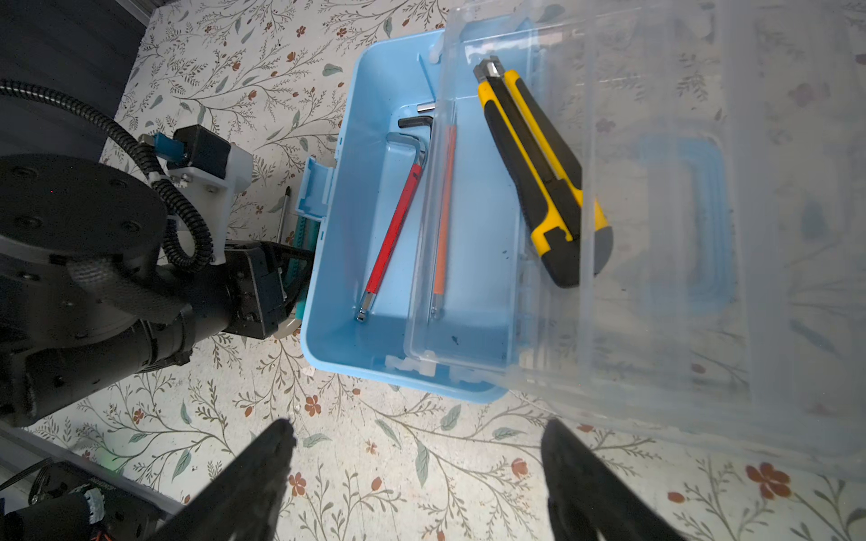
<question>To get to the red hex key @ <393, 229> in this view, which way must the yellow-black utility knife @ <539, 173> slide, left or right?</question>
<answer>left</answer>
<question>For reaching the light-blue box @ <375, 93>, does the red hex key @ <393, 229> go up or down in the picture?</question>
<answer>up</answer>
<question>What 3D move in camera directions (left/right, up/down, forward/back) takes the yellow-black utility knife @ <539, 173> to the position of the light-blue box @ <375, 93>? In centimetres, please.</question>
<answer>left by 11.4, up by 10.7 and forward by 12.0</answer>
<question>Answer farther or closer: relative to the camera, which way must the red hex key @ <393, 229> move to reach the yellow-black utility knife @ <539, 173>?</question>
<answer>closer</answer>
